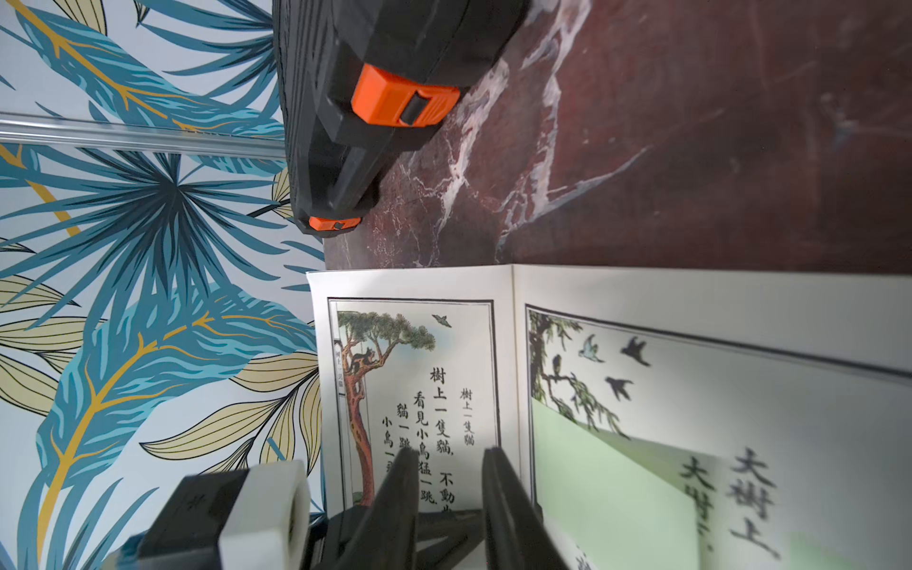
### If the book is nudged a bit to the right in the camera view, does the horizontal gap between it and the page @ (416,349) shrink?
no

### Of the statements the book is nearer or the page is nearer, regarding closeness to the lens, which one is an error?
the page is nearer

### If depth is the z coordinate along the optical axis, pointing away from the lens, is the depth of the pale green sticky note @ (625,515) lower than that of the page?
yes

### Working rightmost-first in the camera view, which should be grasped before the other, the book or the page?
the book

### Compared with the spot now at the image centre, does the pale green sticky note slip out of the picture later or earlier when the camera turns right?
later

